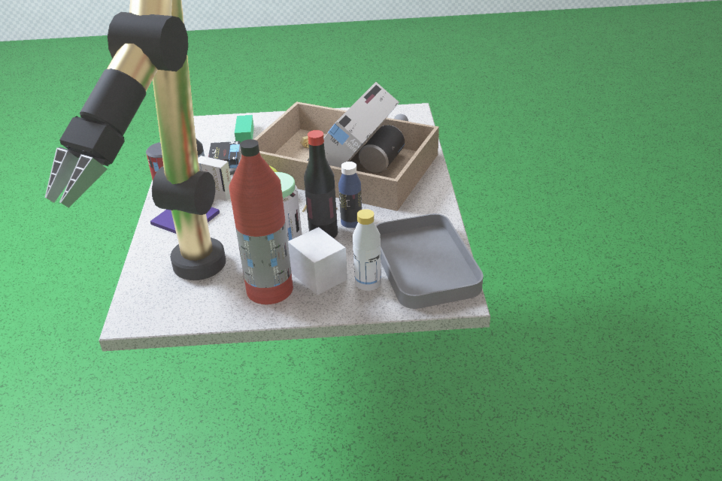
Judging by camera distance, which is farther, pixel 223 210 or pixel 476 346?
pixel 476 346

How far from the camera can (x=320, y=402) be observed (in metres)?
2.081

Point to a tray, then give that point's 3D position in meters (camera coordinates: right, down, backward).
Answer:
[428,261], at (0.131, 0.042, -1.422)

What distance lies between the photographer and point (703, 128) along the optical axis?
10.797 ft

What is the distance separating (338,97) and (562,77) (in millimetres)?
1163

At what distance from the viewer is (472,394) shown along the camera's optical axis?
2.084 meters

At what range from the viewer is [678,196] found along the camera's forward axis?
285.7 cm

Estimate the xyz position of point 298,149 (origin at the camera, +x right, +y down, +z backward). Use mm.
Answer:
(-153, -225, -1799)

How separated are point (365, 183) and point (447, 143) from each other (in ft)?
5.785

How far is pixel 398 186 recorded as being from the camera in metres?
1.545

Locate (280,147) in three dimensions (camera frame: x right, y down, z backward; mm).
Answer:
(-198, -230, -1808)

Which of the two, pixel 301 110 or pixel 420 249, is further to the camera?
pixel 301 110

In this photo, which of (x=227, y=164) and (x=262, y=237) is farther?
(x=227, y=164)

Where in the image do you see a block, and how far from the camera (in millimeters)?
(244,128), 1833 millimeters

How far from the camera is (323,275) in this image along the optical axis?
4.407 ft

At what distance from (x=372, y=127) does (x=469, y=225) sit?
48.72 inches

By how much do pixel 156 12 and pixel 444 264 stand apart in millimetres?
691

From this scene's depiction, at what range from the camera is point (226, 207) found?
160.8 cm

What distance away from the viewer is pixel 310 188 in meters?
1.422
